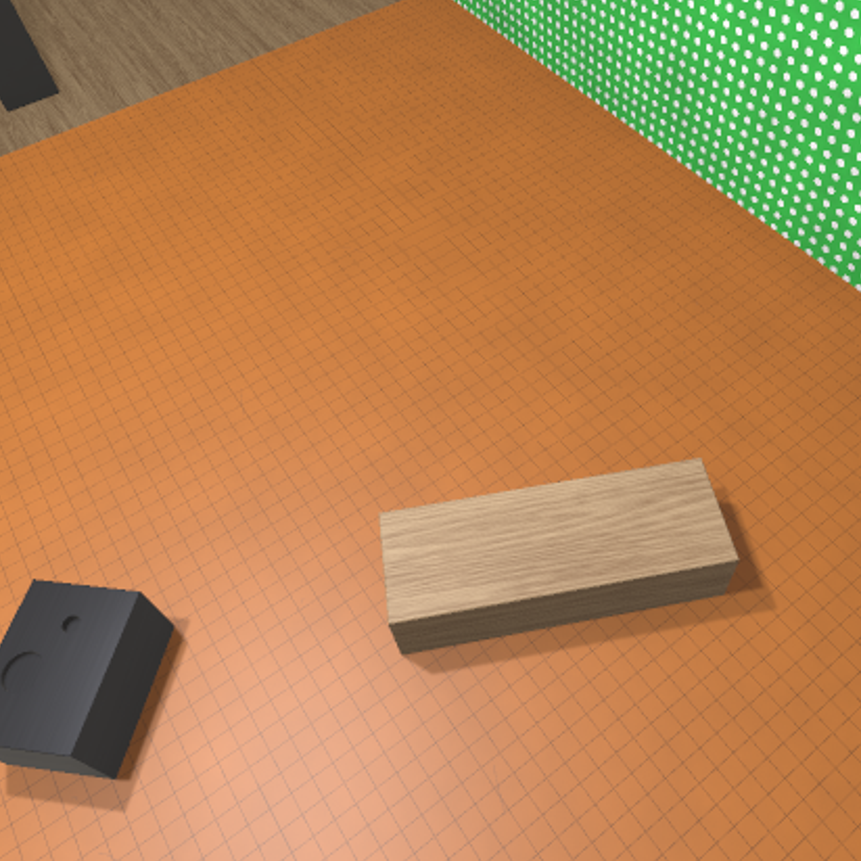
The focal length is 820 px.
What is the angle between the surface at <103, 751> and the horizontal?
approx. 90 deg
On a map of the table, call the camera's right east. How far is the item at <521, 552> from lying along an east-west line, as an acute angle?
approx. 7 deg
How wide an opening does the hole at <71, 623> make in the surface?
approx. 1.2 centimetres
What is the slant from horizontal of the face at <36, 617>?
approx. 0 deg
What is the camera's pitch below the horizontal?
approx. 56 deg
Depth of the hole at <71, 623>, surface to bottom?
approx. 0.6 centimetres
